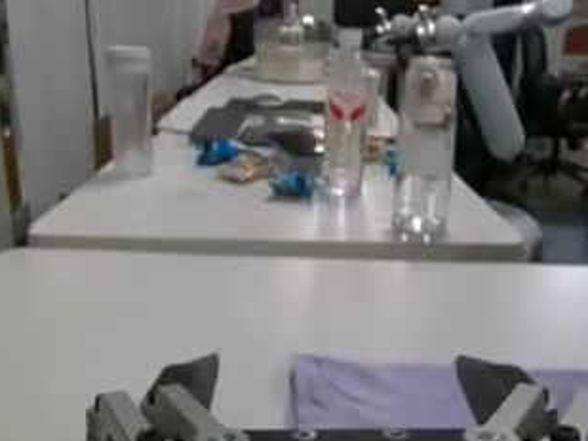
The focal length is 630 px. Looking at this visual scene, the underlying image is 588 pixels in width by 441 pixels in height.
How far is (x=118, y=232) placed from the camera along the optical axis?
0.727 m

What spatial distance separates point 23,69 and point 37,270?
1972 mm

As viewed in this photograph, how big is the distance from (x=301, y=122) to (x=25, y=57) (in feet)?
4.957

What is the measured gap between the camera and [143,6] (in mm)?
3841

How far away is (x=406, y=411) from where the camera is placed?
0.416 m

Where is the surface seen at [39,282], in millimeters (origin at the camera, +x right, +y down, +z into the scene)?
(-238, 58, 585)

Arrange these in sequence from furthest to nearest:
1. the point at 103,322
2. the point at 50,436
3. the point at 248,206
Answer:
the point at 248,206, the point at 103,322, the point at 50,436

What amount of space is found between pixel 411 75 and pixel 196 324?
0.382 meters

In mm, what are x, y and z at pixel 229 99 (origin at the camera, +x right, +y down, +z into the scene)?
(-188, -350, 1826)

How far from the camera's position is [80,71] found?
9.453 feet

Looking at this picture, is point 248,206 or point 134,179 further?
point 134,179

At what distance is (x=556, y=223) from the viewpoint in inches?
129.57

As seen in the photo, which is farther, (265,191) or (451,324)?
(265,191)

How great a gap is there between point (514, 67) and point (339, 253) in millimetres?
3570

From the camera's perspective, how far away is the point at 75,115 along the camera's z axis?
2.845 metres

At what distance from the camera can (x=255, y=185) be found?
0.941 metres

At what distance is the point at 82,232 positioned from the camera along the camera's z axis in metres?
0.725

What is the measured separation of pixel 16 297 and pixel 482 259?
1.610 ft

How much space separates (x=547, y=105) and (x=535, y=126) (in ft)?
0.470

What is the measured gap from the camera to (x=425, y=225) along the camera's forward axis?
0.746 m

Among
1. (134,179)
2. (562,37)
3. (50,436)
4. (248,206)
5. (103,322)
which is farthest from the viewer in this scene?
(562,37)

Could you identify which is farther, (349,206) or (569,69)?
(569,69)

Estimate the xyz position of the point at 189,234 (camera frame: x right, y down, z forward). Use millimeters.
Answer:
(-121, 17, 726)
